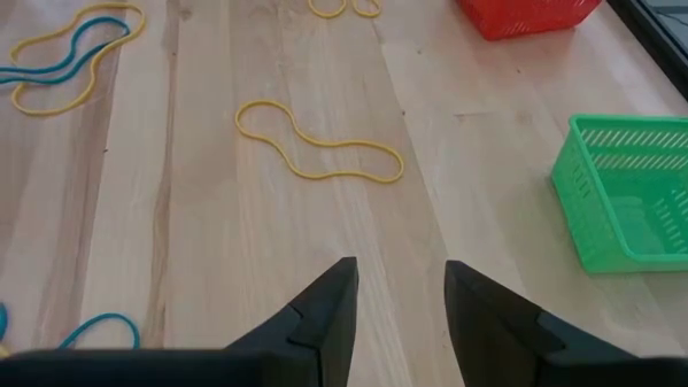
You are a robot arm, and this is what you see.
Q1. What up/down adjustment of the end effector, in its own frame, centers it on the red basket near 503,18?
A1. up: 103 mm

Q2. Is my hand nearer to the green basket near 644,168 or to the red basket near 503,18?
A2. the green basket

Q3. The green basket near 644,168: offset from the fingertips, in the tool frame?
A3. right: 220 mm, down: 22 mm, forward: 206 mm

